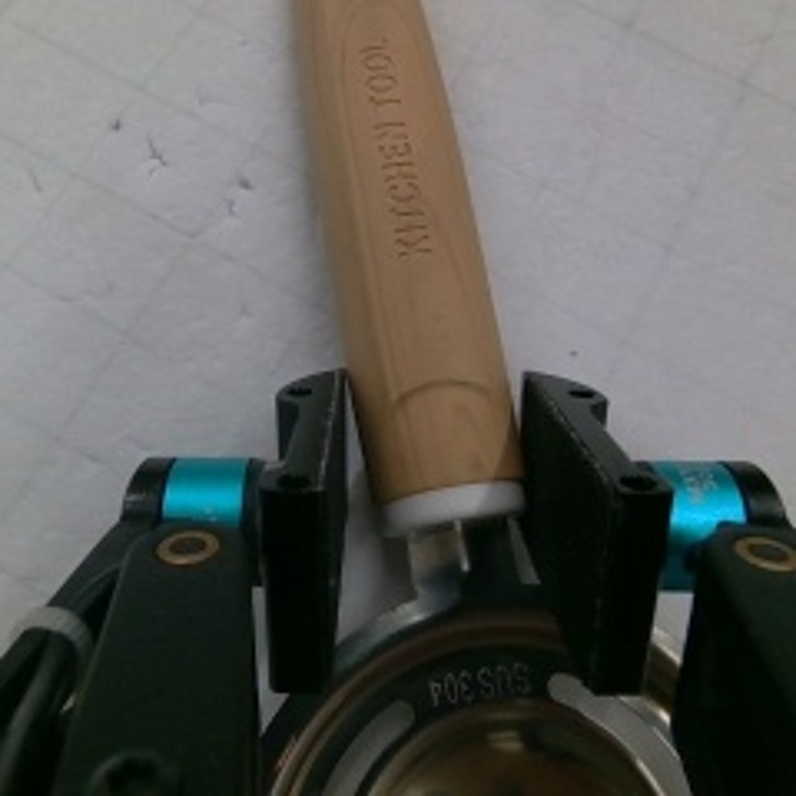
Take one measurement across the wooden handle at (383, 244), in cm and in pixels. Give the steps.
Physical size ≈ 1.9 cm
Endpoints: (331, 254), (474, 229)
Size in the image = sqrt((474 - 331)^2 + (254 - 229)^2) = 145 px
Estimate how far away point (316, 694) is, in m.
0.074
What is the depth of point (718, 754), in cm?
6.1
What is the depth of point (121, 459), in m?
0.110
